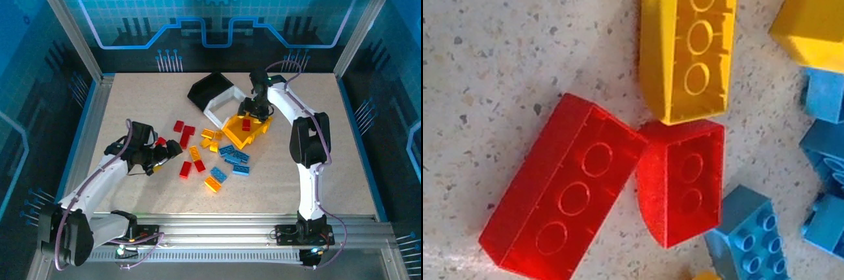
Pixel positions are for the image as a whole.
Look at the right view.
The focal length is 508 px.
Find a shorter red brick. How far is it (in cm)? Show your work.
Location: (682, 181)
Edges: (677, 244), (682, 125)
Apparent size = √((682 - 677)² + (244 - 125)²) = 119 px
Physical size ≈ 5.1 cm
Distance from the camera = focal length × physical size / apparent size = 508 × 5.1 / 119 = 21.8 cm
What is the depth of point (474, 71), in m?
0.169
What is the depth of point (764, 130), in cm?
26.0
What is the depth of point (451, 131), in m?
0.171
